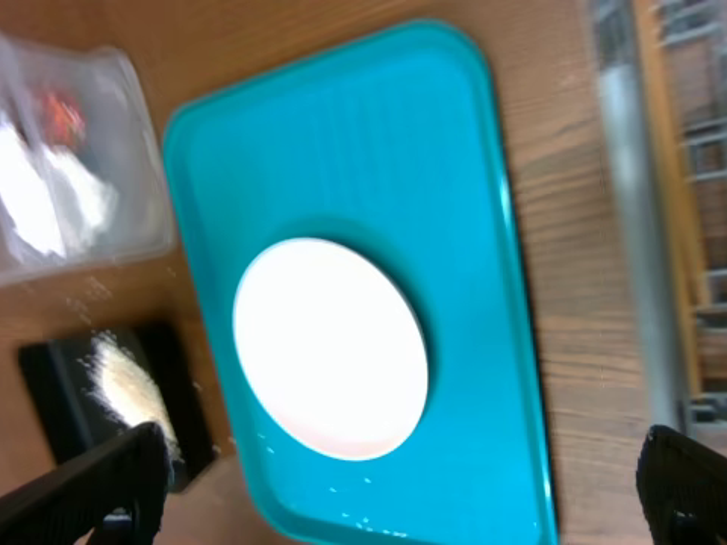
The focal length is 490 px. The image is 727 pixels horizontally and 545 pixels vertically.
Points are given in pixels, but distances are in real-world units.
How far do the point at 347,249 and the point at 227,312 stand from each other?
159mm

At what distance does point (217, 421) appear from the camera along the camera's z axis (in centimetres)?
53.2

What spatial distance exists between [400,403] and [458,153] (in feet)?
0.641

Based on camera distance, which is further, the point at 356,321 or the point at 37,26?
the point at 37,26

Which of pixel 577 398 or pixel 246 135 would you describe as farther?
pixel 246 135

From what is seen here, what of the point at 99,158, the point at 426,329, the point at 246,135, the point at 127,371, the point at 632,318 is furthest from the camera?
the point at 127,371

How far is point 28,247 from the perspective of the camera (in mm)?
640

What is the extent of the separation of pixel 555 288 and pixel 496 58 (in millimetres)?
151

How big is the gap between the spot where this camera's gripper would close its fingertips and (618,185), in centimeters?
24.7

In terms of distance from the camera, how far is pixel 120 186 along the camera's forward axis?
51.0 cm

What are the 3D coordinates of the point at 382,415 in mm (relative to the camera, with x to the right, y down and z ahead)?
(16, 116, 400)

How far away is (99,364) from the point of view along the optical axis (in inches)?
24.34

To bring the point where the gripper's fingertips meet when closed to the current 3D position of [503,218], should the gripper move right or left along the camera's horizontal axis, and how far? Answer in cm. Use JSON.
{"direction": "right", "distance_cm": 8.5}

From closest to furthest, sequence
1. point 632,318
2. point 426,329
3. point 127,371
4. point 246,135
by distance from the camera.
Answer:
point 632,318 < point 426,329 < point 246,135 < point 127,371

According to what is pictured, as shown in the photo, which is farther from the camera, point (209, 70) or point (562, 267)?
point (209, 70)

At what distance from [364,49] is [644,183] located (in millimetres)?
201

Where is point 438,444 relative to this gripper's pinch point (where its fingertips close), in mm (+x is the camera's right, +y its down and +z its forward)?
(53, 102, 292)

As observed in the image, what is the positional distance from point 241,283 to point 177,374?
15.8 cm

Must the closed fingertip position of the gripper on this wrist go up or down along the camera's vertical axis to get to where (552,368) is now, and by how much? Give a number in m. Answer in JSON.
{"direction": "down", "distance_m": 0.031}

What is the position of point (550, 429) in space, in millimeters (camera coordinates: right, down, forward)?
(132, 110, 336)

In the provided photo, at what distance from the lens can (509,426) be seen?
0.351m

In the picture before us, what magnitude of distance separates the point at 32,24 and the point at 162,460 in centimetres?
61.0

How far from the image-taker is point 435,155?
333 millimetres

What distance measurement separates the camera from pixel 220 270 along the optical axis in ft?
1.545

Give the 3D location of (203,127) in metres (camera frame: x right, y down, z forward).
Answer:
(-0.138, -0.126, 0.438)

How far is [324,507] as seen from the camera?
0.474m

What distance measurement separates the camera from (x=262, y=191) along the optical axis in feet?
1.383
